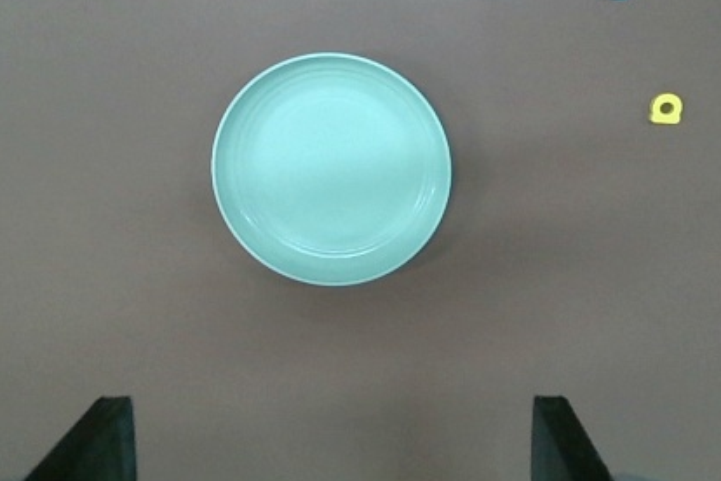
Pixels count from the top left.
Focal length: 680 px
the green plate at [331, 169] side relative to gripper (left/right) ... left
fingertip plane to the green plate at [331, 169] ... 41.6 centimeters
